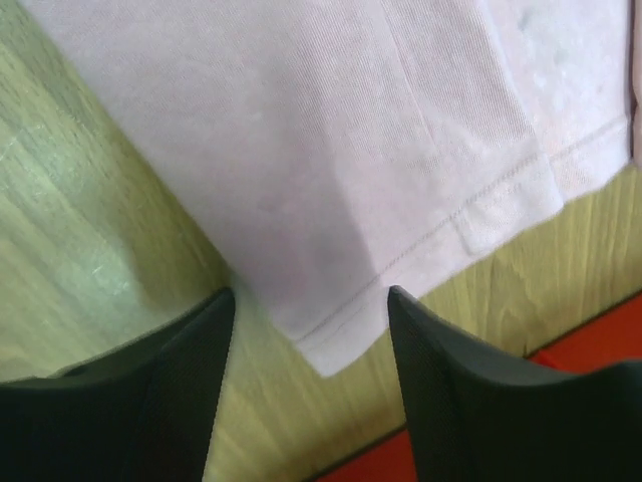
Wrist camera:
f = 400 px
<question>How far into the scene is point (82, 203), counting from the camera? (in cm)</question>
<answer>Approx. 12.1 centimetres.</answer>
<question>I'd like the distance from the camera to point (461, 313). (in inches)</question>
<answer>Approx. 8.1 inches.</answer>
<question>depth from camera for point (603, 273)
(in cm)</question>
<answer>Approx. 23.3 centimetres.</answer>
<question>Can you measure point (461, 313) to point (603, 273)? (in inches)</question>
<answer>Approx. 4.0 inches.</answer>
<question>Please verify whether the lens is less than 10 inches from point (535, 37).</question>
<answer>Yes.</answer>
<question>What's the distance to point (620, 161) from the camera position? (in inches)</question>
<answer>Approx. 7.6 inches.</answer>
